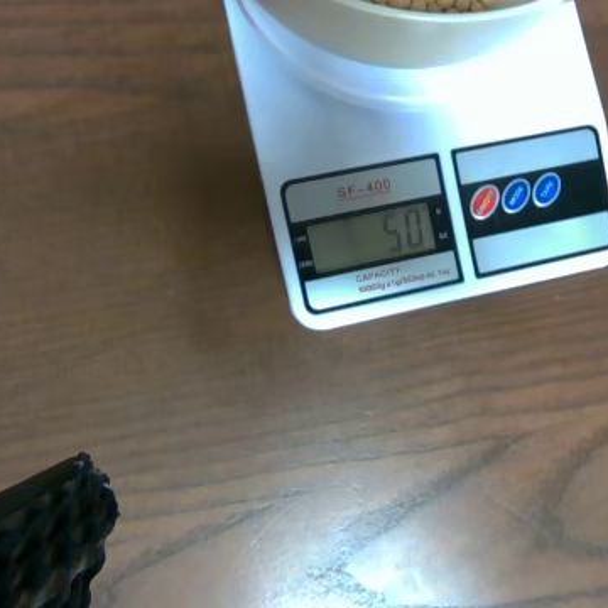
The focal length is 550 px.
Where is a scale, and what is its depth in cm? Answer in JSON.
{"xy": [439, 178], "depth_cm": 22.9}
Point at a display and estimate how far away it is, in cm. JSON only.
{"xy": [382, 235], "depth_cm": 22.6}
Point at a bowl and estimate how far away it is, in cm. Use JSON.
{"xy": [379, 34], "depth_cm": 16.0}
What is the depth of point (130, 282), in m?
0.231
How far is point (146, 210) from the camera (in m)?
0.235
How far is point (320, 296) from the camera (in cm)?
22.3
